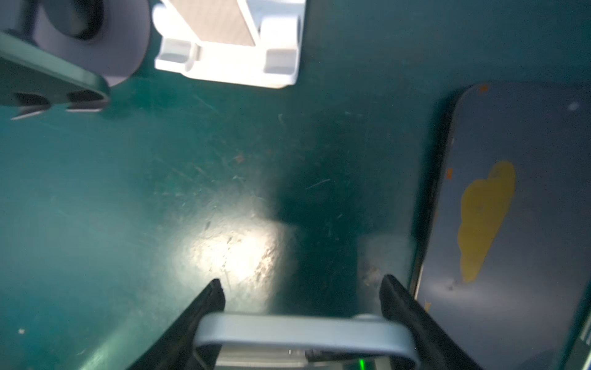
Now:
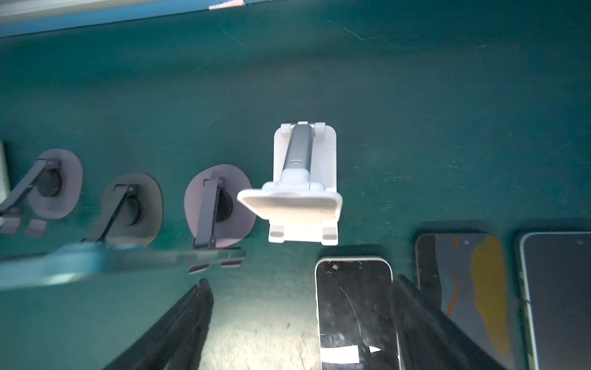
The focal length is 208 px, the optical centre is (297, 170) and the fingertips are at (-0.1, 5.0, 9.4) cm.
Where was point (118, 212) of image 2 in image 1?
out of view
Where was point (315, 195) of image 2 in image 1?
out of view
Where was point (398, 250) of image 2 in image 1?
[414, 119]
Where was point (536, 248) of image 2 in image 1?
out of view
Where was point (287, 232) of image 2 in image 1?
[200, 61]
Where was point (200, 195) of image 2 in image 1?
out of view
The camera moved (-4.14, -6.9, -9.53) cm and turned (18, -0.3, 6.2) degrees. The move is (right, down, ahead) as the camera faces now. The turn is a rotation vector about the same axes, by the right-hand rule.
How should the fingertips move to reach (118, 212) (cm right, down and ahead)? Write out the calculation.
Same point in image 1: out of view, so can't triangulate
Depth ≈ 22.5 cm
Right of the camera ≈ -19.4 cm
Down from the camera ≈ 4.3 cm
Offset = (right, down, depth) - fingertips = (-19.4, 4.3, 22.5) - (-0.1, 5.0, 9.4) = (-19.3, -0.7, 13.1) cm
If I closed now, would that point be between the fingertips? no
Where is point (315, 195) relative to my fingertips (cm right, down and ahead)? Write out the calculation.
Same point in image 1: out of view, so can't triangulate
Depth ≈ 12.0 cm
Right of the camera = (x - centre x) × depth / focal length = (315 - 297) × 12.0 / 208 = 1.0 cm
Down from the camera = (y - centre y) × depth / focal length = (195 - 170) × 12.0 / 208 = 1.4 cm
Offset = (right, down, depth) - fingertips = (1.0, 1.4, 12.0) - (-0.1, 5.0, 9.4) = (1.1, -3.6, 2.6) cm
If I closed now, would that point be between the fingertips? no
